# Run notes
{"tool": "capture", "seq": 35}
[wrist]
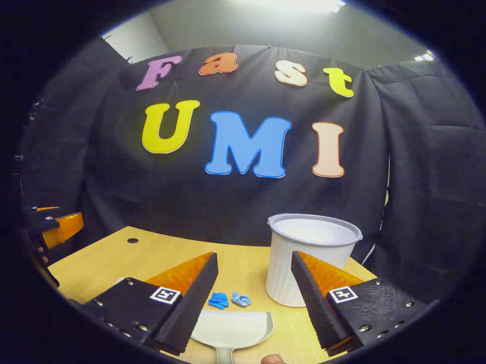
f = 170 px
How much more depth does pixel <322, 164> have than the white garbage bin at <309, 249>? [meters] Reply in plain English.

Approximately 0.397 m.

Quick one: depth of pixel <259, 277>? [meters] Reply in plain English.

Somewhere near 0.430 m.

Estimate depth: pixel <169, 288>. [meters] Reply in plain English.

Somewhere near 0.075 m.

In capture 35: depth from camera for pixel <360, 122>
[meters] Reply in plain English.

About 0.622 m from the camera.

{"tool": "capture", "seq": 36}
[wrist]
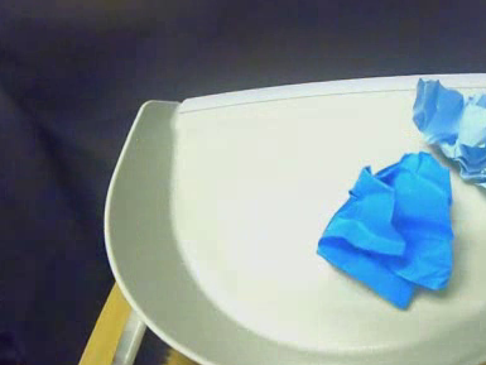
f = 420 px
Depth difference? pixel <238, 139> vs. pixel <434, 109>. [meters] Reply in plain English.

by 0.039 m

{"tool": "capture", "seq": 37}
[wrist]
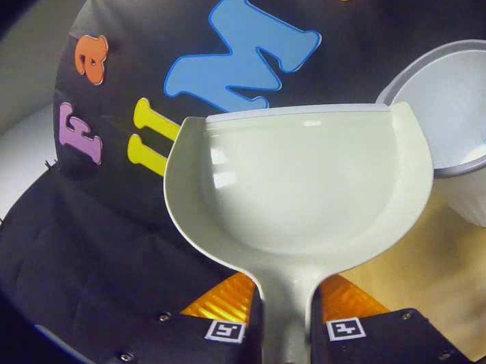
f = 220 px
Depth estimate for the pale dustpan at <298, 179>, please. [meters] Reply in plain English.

The depth is 0.162 m.

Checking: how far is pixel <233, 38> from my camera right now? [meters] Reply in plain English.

0.436 m, roughly.

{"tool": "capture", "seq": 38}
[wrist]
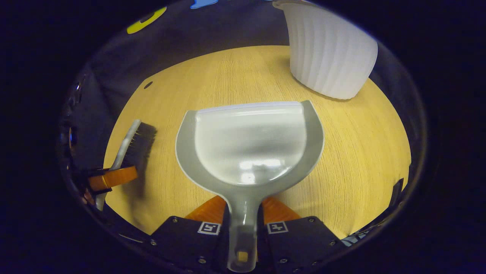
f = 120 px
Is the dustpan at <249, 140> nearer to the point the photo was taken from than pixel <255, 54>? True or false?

true

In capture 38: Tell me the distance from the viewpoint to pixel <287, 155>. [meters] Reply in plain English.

It's 0.157 m away.

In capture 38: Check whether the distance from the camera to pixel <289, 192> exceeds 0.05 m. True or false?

true

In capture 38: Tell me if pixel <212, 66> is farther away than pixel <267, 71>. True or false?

true

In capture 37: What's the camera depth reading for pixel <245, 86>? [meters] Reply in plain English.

Its depth is about 0.532 m.

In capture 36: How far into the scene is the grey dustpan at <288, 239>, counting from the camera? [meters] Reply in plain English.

Close to 0.170 m.

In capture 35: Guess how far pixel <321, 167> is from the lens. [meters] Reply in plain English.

0.649 m, roughly.

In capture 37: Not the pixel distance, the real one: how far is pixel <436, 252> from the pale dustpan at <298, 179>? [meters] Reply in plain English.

Somewhere around 0.318 m.

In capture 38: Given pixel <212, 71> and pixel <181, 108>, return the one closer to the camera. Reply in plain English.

Pixel <181, 108> is in front.

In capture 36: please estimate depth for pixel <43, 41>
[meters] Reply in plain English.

Roughly 0.634 m.

